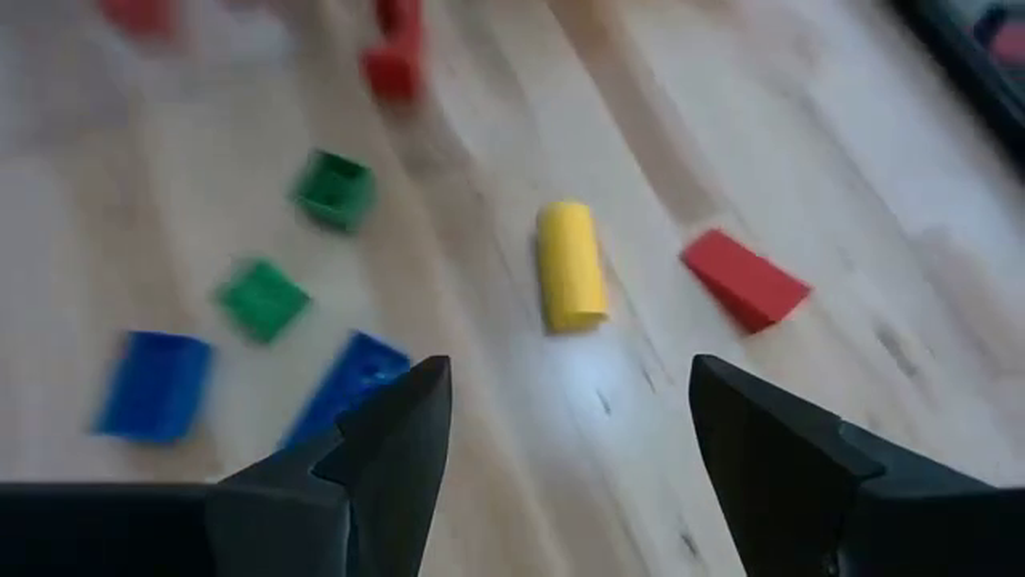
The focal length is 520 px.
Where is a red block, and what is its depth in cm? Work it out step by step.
Pixel: (756, 290)
Endpoints: (703, 234), (783, 314)
Apparent size = sqrt((783 - 703)^2 + (314 - 234)^2) = 113 px
True size: about 6.4 cm
Depth = focal length * true size / apparent size = 520 * 6.4 / 113 = 29.5 cm
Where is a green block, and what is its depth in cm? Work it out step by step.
Pixel: (261, 298)
Endpoints: (235, 273), (286, 324)
Apparent size = sqrt((286 - 235)^2 + (324 - 273)^2) = 72 px
True size: about 3.7 cm
Depth = focal length * true size / apparent size = 520 * 3.7 / 72 = 26.7 cm
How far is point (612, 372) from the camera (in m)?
0.272
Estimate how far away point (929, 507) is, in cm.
5.0
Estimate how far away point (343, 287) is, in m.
0.281
